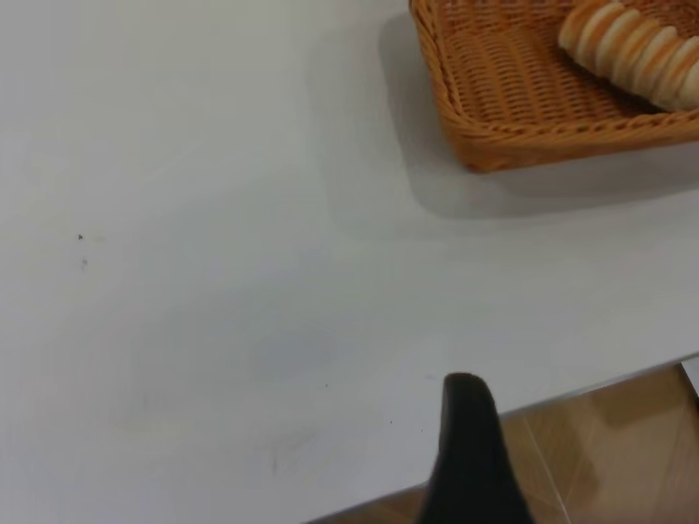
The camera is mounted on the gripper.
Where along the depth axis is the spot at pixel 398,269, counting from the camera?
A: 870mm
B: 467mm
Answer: B
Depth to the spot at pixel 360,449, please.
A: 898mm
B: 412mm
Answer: B
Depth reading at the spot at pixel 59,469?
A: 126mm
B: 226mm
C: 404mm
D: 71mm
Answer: C
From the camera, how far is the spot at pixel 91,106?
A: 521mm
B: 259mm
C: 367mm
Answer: A
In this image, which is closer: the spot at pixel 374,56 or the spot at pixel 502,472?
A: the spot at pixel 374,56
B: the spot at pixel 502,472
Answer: B
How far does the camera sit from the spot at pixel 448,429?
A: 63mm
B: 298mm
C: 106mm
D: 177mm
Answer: C
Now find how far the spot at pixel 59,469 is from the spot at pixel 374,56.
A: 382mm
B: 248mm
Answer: A
